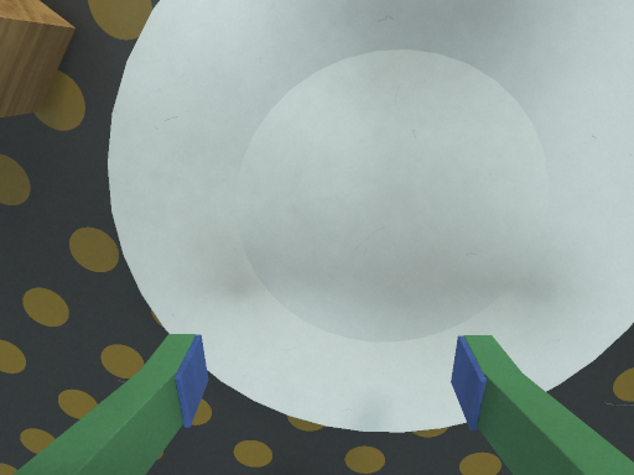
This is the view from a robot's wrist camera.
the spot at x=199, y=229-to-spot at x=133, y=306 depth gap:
30mm
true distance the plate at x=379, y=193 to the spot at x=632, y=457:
218mm
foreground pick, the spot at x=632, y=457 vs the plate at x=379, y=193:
The plate at x=379, y=193
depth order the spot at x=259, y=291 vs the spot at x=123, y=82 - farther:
The spot at x=259, y=291
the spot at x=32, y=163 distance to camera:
172mm
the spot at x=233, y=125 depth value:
153mm
